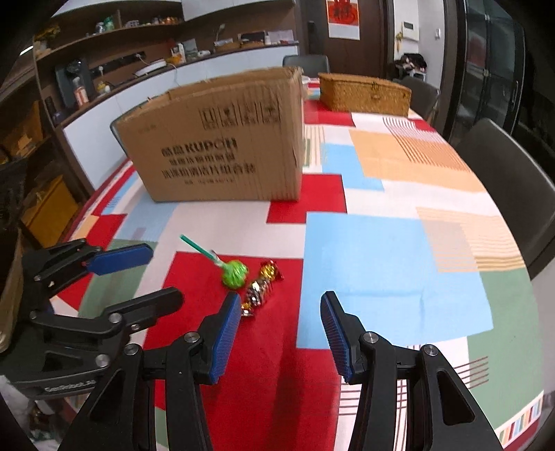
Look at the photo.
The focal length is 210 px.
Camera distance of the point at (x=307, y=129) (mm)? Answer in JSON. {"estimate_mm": 412}
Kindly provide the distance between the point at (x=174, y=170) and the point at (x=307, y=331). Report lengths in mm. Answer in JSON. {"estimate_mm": 242}
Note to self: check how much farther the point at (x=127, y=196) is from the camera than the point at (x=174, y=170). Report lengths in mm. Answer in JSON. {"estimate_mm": 91}
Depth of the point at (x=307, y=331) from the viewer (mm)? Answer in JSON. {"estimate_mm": 167}
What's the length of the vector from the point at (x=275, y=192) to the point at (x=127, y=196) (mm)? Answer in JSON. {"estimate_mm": 304}
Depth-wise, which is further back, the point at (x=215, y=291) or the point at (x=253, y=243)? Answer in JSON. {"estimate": "point at (x=253, y=243)"}
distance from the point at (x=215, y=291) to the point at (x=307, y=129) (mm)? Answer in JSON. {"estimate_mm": 376}
